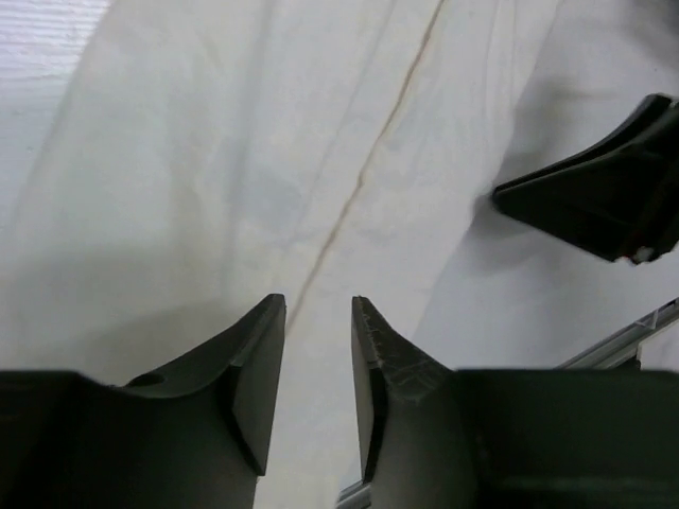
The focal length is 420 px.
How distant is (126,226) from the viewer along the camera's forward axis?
0.194m

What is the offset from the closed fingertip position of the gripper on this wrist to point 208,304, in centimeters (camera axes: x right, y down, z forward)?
(-6.1, 0.8, 7.4)

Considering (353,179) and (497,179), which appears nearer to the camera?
(353,179)

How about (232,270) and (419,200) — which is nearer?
(232,270)

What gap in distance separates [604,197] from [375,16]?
0.179 m

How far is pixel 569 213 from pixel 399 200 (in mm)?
110

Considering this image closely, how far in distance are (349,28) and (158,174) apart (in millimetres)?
132

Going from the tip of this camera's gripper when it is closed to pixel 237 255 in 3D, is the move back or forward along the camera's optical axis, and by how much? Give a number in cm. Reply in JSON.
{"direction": "forward", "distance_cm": 7.6}

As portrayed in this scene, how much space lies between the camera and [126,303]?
0.661 feet

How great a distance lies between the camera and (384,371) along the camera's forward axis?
0.260 feet

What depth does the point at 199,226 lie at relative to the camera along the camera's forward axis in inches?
8.35

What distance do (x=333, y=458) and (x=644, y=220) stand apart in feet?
0.840

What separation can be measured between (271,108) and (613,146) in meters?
0.226

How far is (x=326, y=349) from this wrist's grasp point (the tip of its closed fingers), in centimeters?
13.1

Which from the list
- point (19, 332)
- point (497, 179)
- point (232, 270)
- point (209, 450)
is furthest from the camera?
point (497, 179)

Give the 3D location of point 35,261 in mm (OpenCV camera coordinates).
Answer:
(-128, 1, 178)

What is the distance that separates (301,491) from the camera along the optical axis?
290mm

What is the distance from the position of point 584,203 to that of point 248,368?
25.9 centimetres

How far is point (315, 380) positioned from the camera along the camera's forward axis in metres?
0.274

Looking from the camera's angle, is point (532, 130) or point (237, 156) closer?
point (237, 156)

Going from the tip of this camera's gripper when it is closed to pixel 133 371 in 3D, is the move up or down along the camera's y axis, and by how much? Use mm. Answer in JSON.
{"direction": "down", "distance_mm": 41}

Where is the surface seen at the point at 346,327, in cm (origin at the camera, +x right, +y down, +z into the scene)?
(1.0, 4.6, 27.7)

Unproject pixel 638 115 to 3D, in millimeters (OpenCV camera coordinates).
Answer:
(208, -97, 279)

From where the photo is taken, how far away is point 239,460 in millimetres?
78

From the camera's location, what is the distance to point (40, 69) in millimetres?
165

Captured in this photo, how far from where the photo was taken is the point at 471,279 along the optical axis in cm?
33.5

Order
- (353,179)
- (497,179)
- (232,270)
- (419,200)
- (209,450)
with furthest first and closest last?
(497,179)
(419,200)
(353,179)
(232,270)
(209,450)
